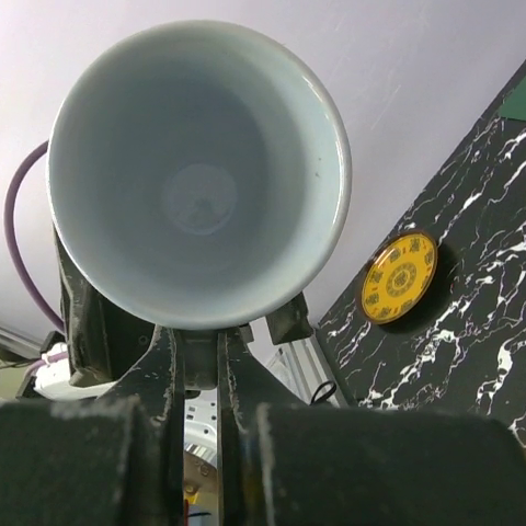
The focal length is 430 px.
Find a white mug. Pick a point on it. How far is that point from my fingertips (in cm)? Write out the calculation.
Where the fingertips would meet: pixel (203, 323), depth ~ 14.9 cm
White mug: pixel (199, 150), depth ~ 15.1 cm
Forward = object depth - fingertip depth = 15.1 - 14.9 = 0.2 cm
Right of the fingertips ~ -0.1 cm
Down from the fingertips ~ -6.1 cm
Total distance = sqrt(forward**2 + right**2 + down**2) = sqrt(0.2**2 + (-0.1)**2 + (-6.1)**2) = 6.1 cm
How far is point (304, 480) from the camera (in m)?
0.033
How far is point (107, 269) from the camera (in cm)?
12.5
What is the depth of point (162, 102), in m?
0.132
